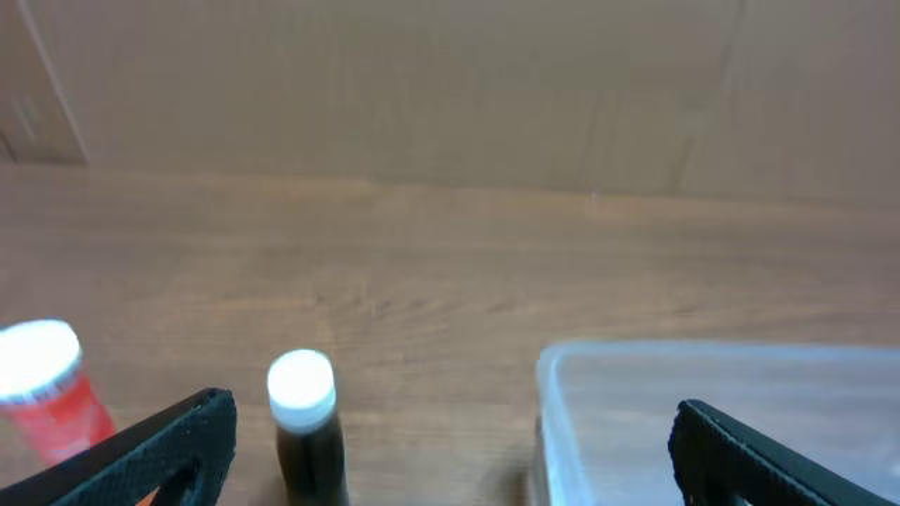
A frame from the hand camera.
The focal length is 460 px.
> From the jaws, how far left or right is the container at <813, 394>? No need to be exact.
23 cm to the right
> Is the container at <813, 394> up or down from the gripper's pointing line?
Down
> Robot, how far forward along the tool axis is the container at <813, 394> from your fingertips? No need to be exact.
About 15 cm
